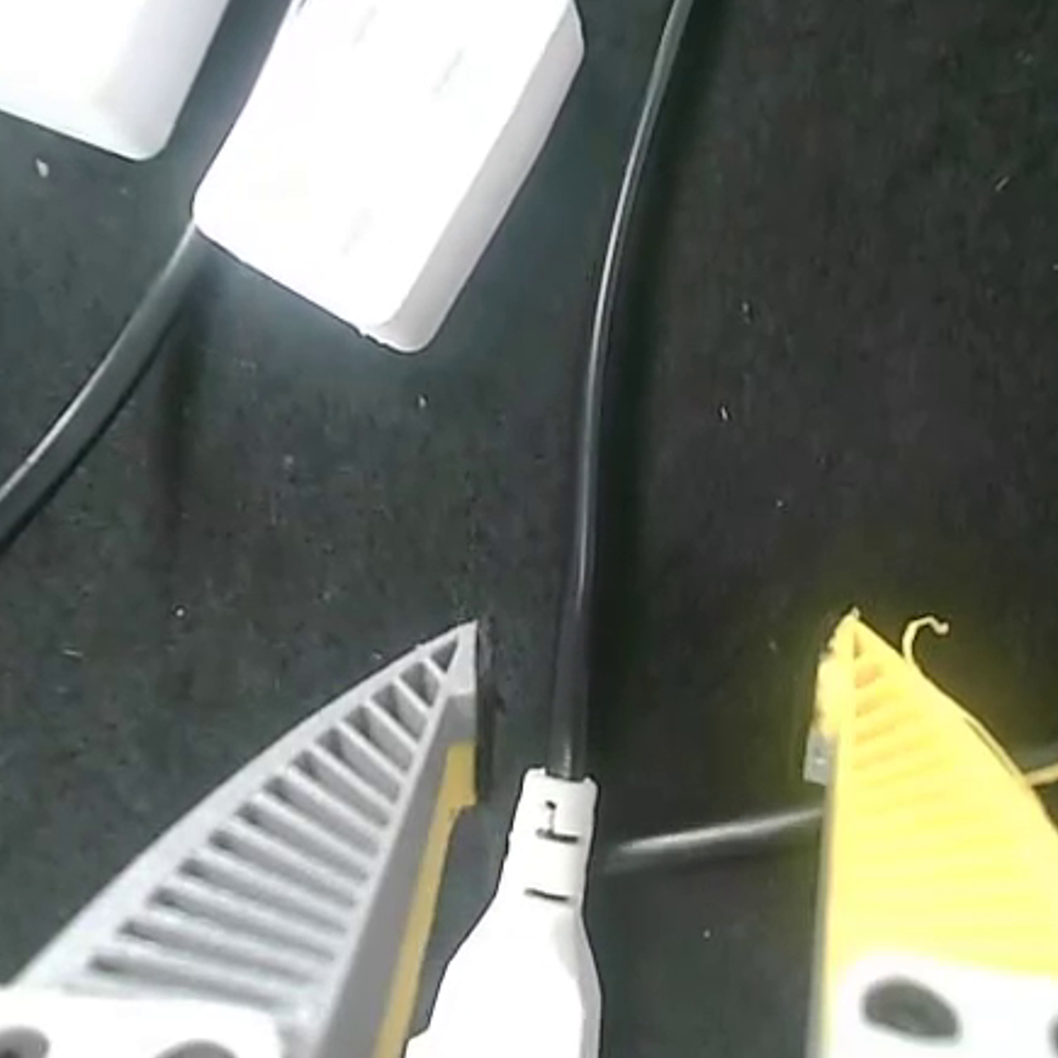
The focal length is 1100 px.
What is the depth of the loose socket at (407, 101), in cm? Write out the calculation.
Actual span: about 3.3 cm
Opposite edges: (283, 30), (529, 172)
Span in the image = sqrt((529 - 283)^2 + (172 - 30)^2) = 284 px
Distance = focal length * actual span / span in the image = 1100 * 3.3 / 284 = 12.8 cm
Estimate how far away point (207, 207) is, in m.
0.134
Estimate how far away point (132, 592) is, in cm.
15.1
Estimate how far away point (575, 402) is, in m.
0.148
